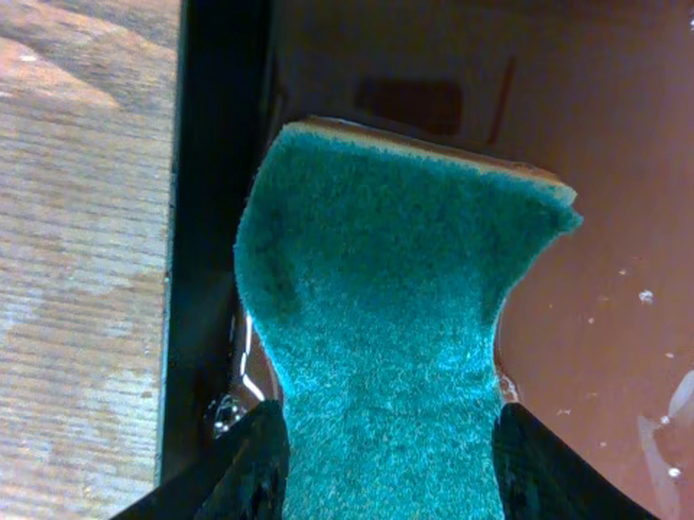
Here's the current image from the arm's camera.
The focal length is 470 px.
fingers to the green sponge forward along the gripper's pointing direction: 24mm.
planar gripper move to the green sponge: Right by 2mm; up by 34mm.
